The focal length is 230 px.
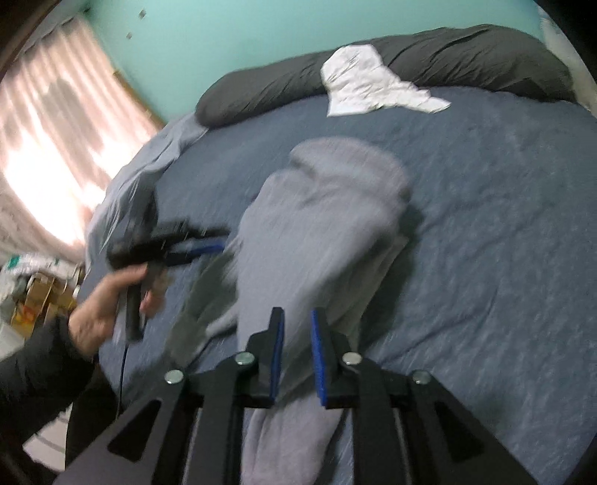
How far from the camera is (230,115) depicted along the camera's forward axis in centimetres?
91.0

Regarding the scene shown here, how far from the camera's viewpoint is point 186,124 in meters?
1.099

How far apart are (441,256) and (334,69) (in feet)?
2.493

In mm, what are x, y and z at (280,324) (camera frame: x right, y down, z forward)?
(-8, 32, 105)

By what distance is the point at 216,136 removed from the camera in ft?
3.183

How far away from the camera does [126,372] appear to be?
13.10 inches

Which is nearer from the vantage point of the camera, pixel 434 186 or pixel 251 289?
pixel 251 289

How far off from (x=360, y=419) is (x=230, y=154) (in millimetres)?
812

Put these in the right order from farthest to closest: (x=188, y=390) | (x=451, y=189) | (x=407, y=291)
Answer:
(x=451, y=189) > (x=407, y=291) > (x=188, y=390)

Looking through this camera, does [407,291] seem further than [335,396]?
Yes

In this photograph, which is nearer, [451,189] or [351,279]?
[351,279]

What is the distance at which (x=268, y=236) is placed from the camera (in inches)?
9.36

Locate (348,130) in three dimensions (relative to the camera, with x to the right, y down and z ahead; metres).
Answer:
(0.130, -0.316, 0.504)

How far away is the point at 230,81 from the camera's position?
871mm

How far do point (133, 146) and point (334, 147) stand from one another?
77.55 inches

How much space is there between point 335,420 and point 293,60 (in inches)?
45.83

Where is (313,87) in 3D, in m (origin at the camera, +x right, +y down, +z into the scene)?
(0.064, -0.638, 0.692)

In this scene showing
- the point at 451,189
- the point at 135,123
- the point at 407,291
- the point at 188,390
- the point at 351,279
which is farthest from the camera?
the point at 135,123

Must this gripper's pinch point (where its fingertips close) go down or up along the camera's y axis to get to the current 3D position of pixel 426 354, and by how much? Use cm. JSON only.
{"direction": "down", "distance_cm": 6.3}

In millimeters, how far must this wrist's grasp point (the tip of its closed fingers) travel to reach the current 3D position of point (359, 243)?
86

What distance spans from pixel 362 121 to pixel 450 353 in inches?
22.15

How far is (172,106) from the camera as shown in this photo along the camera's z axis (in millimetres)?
1339

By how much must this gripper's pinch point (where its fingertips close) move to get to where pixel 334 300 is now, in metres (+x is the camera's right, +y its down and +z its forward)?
(0.029, -0.002, 0.046)

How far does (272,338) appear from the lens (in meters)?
0.092

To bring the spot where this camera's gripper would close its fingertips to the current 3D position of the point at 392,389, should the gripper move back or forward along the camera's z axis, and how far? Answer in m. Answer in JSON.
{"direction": "back", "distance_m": 0.067}

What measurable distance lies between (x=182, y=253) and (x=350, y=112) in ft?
1.934

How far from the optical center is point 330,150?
0.270 m
